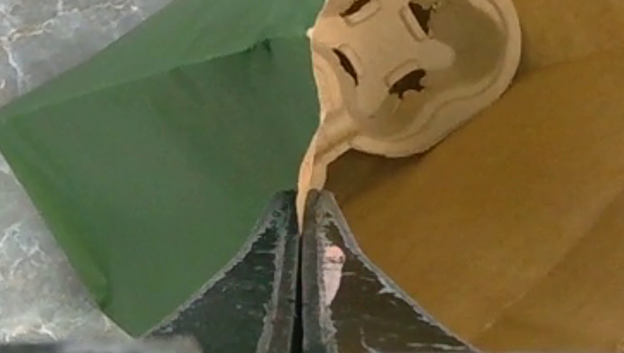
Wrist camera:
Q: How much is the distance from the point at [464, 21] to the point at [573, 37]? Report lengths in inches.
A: My estimate is 1.9 in.
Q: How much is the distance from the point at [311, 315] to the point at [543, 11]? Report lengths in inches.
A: My estimate is 10.9 in.
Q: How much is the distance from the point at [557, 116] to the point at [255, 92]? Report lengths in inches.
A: My estimate is 8.2 in.
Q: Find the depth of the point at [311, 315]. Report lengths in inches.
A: Approximately 3.5 in.
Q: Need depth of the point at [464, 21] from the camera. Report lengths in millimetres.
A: The depth is 344 mm.
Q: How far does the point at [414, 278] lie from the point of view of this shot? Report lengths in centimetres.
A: The camera is 26.9 cm from the point at [414, 278].
